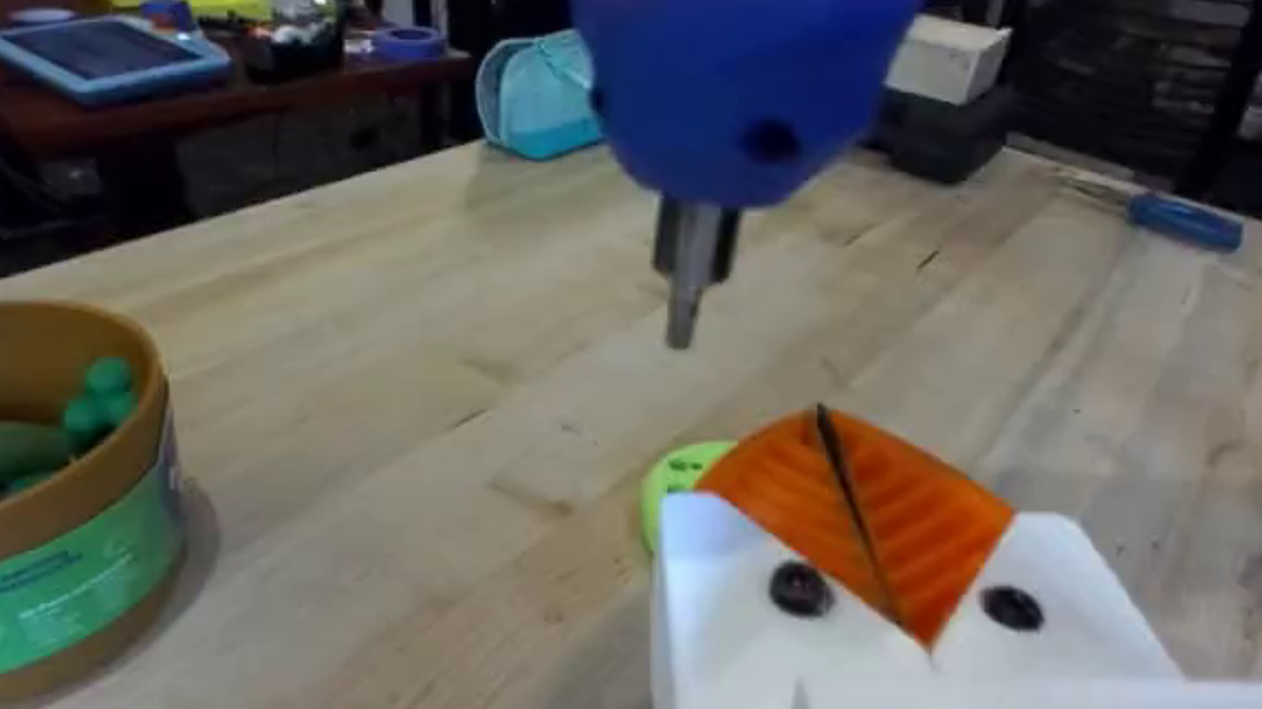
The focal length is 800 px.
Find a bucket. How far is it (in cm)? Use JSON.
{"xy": [38, 505], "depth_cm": 25.3}
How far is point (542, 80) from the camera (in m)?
0.727
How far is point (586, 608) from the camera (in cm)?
34.4
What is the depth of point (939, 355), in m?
0.523
